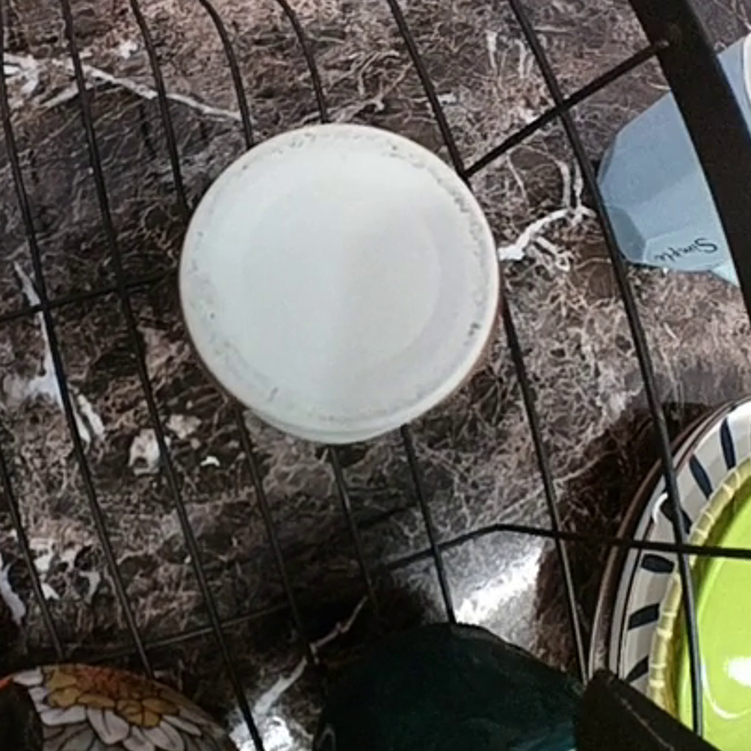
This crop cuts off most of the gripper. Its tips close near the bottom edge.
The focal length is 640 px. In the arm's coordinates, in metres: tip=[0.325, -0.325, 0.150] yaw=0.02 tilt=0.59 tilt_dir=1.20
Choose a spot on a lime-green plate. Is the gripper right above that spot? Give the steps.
Lime-green plate: pixel (744, 595)
Spot straight below the gripper: (216, 582)
Error right in the image ~ 0.219 m
Error up in the image ~ -0.023 m
Image right, in the arm's axes = (cos(yaw), sin(yaw)) = (cos(0.02), sin(0.02)) = (1.000, 0.020)
Image up, in the arm's axes = (-sin(yaw), cos(yaw)) = (-0.020, 1.000)
Move = error right * image right + error up * image up = 0.219 * (1.000, 0.020) + (-0.023) * (-0.020, 1.000) = (0.219, -0.019) m
New position = tip + move = (0.325, -0.325) + (0.219, -0.019) = (0.544, -0.344) m
Length of the move = sqrt(0.219**2 + (-0.019)**2) = 0.220 m
Lined up (within 0.02 m)? 0.220 >= 0.02, so no
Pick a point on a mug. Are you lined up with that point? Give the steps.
Mug: pixel (660, 209)
Spot straight below the gripper: (216, 582)
Error right in the image ~ 0.167 m
Error up in the image ~ 0.138 m
Image right, in the arm's axes = (cos(yaw), sin(yaw)) = (cos(0.02), sin(0.02)) = (1.000, 0.020)
Image up, in the arm's axes = (-sin(yaw), cos(yaw)) = (-0.020, 1.000)
Move = error right * image right + error up * image up = 0.167 * (1.000, 0.020) + 0.138 * (-0.020, 1.000) = (0.164, 0.141) m
New position = tip + move = (0.325, -0.325) + (0.164, 0.141) = (0.489, -0.184) m
Length of the move = sqrt(0.164**2 + 0.141**2) = 0.216 m
Lined up (within 0.02 m)? 0.216 >= 0.02, so no
